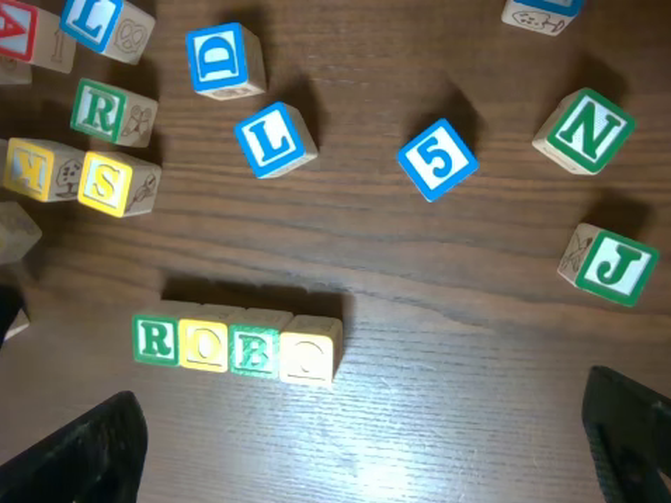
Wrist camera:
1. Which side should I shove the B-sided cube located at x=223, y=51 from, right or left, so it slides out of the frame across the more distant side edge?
left
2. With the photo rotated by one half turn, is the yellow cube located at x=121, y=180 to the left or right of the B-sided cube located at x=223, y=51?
right
